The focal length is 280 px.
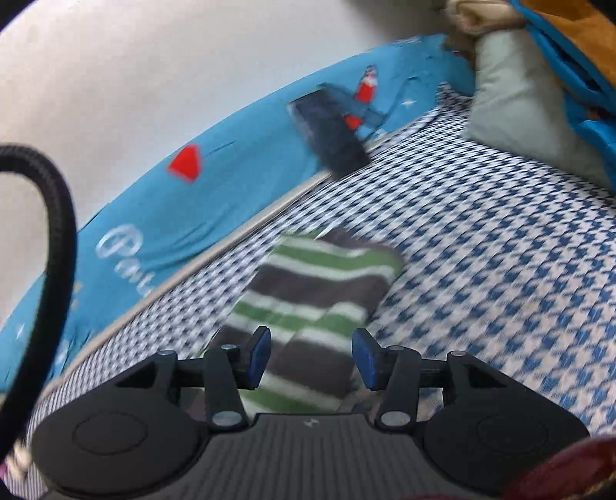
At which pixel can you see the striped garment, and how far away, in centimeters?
[308,303], 28.5 centimeters

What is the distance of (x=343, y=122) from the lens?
0.440 m

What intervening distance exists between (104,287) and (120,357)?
0.134 metres

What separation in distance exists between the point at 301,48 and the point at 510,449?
0.636 metres

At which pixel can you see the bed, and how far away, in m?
(500, 269), 0.229 m

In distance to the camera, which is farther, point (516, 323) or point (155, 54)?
point (155, 54)

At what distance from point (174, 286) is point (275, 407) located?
0.306 meters

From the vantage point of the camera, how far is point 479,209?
0.284 metres

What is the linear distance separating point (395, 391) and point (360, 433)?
2.0 cm

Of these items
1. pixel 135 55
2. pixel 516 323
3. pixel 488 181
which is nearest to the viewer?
pixel 516 323

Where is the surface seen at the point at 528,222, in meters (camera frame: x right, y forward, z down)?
(0.233, 0.240, -0.047)

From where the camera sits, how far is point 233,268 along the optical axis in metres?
0.400

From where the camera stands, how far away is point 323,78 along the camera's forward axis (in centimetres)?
43.9

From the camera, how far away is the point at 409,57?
17.77 inches

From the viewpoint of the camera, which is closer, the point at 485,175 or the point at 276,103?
the point at 485,175

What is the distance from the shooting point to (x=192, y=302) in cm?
38.8

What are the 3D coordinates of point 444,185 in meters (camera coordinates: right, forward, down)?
(0.174, 0.334, -0.106)

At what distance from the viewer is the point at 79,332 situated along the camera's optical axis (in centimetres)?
41.9

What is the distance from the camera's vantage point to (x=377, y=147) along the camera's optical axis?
0.472 metres
